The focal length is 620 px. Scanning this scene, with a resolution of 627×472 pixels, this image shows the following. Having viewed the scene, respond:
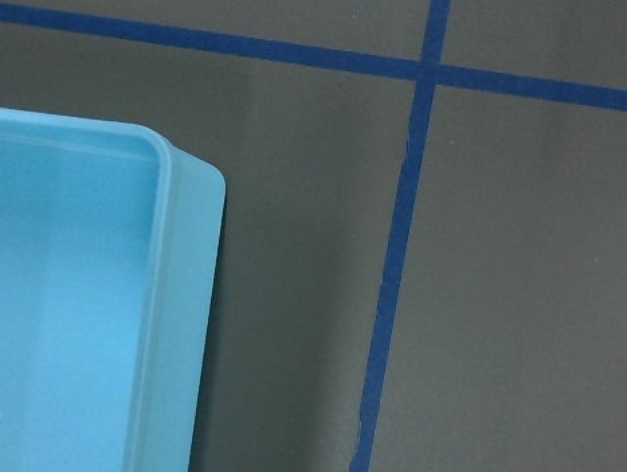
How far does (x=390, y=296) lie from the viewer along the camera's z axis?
33.1 centimetres

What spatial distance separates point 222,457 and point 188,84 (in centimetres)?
20.7

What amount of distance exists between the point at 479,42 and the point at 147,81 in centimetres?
18.0

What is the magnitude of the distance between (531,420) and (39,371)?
272mm

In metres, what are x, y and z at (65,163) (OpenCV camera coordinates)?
(-0.138, -0.040, 0.350)

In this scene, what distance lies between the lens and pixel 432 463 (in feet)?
1.088

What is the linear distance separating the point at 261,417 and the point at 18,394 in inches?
5.52

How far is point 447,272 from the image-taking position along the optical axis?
32.6 cm

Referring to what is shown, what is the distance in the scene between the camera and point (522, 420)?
0.324m

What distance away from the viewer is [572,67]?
0.312 metres

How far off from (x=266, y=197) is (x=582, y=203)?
166 millimetres

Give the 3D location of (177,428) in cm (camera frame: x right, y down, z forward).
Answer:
(-6.7, 9.5, 30.9)

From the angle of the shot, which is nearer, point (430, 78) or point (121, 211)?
point (430, 78)

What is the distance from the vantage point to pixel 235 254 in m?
0.341

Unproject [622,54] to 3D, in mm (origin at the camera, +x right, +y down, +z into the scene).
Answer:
(158, -93, 309)

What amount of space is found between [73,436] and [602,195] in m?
0.317

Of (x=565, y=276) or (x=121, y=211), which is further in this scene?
(x=121, y=211)

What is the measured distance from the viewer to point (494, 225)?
12.65 inches

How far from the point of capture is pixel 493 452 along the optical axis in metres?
0.327

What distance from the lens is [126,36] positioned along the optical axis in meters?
0.344

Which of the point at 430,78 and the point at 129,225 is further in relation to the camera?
the point at 129,225
